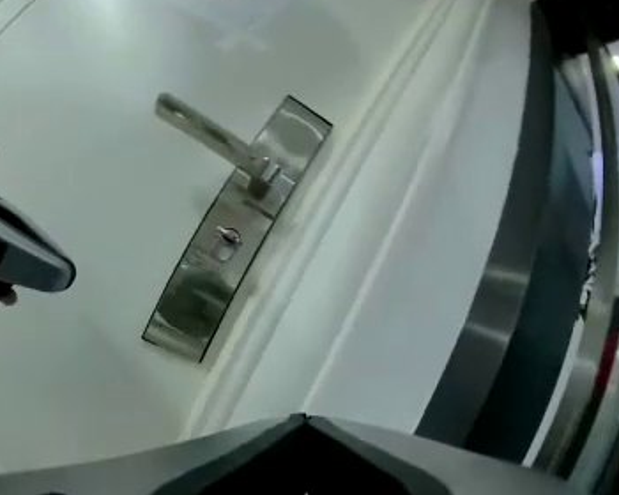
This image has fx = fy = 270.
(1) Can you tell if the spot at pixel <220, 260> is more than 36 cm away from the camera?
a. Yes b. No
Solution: b
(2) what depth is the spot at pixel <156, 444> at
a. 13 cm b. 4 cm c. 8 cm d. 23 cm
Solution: d
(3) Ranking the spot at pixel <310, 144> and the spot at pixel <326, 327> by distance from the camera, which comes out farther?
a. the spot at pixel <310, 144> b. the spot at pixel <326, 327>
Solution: a
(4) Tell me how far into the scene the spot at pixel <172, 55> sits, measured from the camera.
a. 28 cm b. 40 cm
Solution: a
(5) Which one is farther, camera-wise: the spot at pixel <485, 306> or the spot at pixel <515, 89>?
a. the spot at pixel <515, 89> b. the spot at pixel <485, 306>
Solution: a
